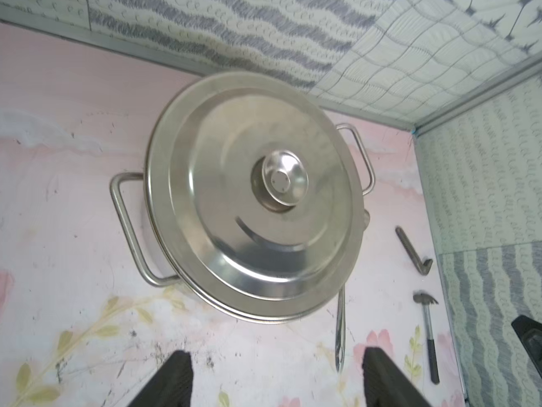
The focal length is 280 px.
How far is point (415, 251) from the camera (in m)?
0.663
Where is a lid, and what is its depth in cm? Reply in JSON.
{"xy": [254, 204], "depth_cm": 27.8}
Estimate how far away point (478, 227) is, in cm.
69.0
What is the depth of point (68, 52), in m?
0.402
